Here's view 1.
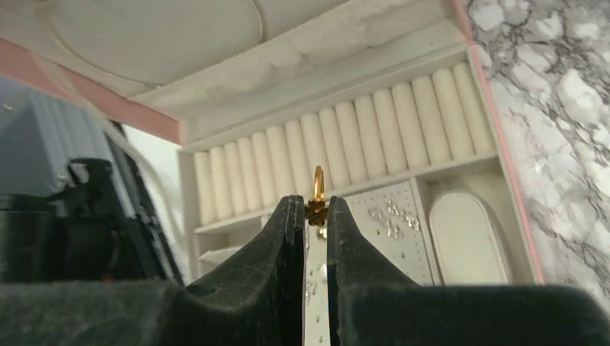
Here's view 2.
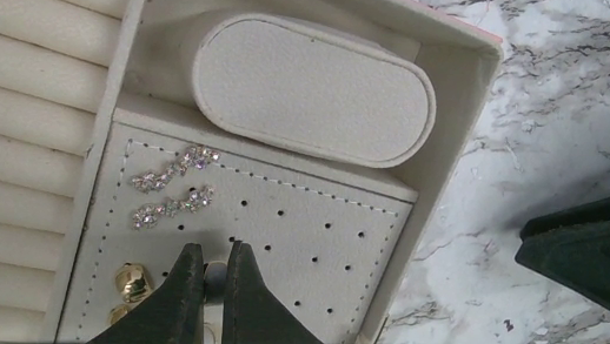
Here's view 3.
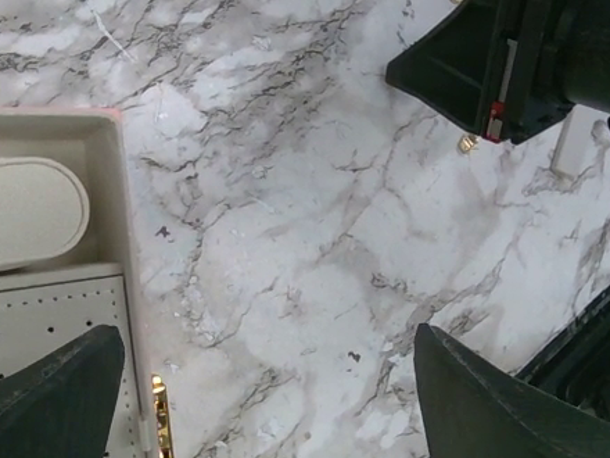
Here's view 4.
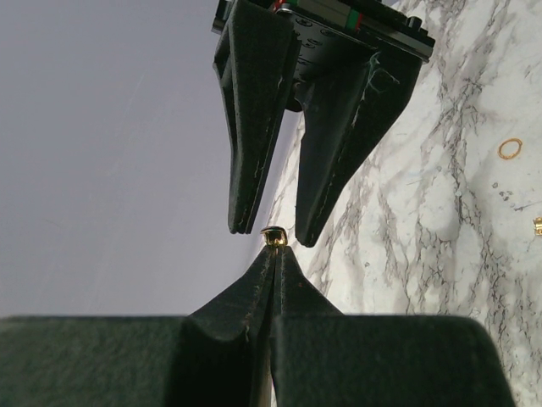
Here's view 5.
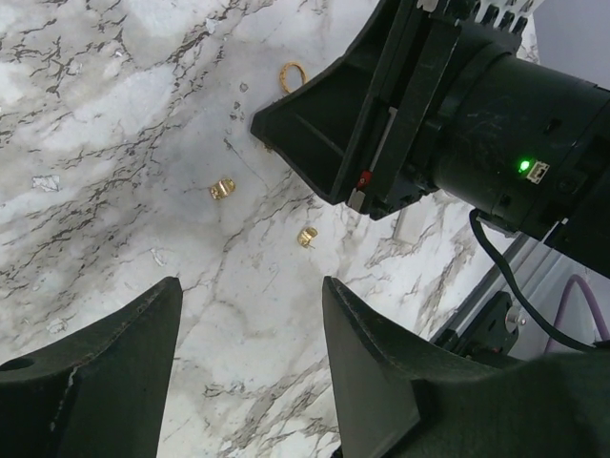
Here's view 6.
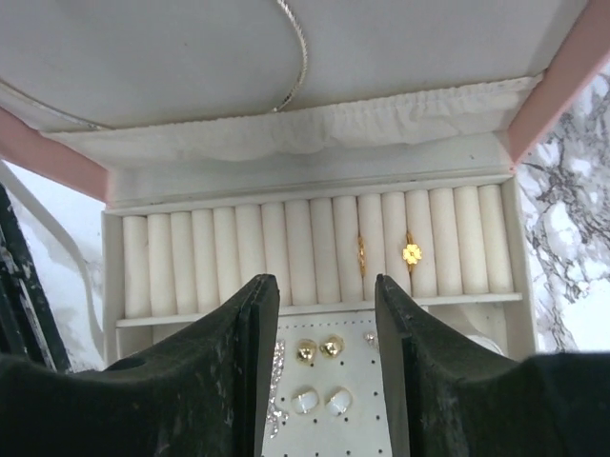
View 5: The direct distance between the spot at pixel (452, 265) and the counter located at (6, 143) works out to 367mm.
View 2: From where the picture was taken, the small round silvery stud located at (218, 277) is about 112mm away.
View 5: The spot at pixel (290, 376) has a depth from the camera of 289mm.
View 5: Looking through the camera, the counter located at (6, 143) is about 170mm away.
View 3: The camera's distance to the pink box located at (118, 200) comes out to 199mm.
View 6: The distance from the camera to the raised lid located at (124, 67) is 153mm.
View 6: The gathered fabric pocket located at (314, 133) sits 185mm from the camera.
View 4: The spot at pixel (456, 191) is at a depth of 364mm.
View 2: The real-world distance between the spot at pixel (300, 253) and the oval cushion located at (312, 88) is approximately 54mm.
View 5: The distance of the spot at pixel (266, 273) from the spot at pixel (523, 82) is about 174mm.
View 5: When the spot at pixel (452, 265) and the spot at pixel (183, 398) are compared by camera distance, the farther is the spot at pixel (452, 265).
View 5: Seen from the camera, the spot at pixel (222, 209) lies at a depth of 242mm.
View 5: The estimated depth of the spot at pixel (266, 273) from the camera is 267mm.
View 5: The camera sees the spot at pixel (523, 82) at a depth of 151mm.
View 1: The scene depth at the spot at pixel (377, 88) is 278mm.
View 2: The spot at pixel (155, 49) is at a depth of 162mm.
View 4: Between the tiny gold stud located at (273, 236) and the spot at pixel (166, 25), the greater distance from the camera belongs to the spot at pixel (166, 25).
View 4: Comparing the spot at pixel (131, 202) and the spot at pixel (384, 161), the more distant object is the spot at pixel (131, 202).
